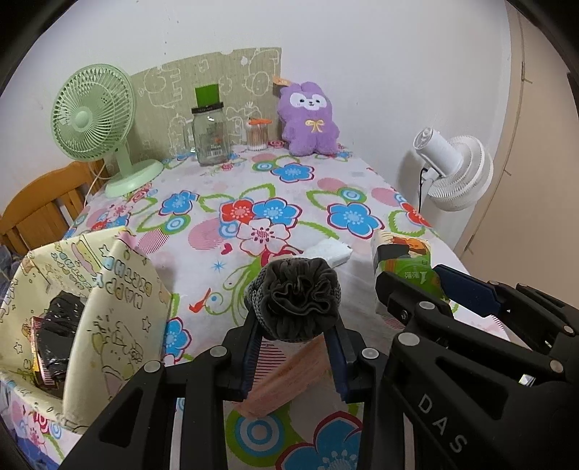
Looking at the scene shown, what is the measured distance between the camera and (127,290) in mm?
128

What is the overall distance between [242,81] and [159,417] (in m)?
0.644

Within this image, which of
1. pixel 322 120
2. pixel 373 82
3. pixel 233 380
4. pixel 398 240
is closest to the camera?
pixel 233 380

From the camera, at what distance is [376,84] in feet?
1.628

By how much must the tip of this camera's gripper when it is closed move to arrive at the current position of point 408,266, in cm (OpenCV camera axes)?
(7.9, -2.5, 0.5)

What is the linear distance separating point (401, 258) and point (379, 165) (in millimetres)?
685

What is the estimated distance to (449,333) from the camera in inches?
2.20

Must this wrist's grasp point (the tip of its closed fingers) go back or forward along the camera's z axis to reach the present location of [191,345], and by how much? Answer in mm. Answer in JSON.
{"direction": "forward", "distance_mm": 43}

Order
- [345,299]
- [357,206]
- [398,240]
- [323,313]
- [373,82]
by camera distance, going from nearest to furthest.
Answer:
[323,313], [398,240], [345,299], [357,206], [373,82]

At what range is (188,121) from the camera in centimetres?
48.3

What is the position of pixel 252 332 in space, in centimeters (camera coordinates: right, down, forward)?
(-1.7, 3.4, 9.0)

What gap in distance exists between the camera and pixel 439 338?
2.38 inches

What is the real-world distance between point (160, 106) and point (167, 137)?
3.90 inches

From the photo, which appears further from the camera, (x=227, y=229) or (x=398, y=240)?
(x=227, y=229)

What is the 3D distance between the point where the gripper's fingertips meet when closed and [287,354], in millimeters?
65

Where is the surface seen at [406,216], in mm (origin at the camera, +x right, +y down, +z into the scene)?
(179, -57, 313)

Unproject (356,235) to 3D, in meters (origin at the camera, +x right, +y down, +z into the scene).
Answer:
(0.084, -0.022, 0.278)

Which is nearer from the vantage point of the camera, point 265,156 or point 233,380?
point 233,380

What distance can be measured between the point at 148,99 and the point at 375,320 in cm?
69.5

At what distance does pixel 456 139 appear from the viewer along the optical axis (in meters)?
0.533

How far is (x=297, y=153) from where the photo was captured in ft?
1.548

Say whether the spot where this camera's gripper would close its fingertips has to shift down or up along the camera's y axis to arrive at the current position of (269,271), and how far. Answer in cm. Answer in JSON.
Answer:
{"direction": "up", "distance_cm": 2.6}

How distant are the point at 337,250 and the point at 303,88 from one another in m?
0.483

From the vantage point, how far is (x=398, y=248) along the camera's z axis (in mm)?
151

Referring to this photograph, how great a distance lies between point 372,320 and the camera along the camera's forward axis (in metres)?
0.193

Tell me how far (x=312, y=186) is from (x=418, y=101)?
59.6 centimetres

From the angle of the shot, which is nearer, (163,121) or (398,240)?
(398,240)
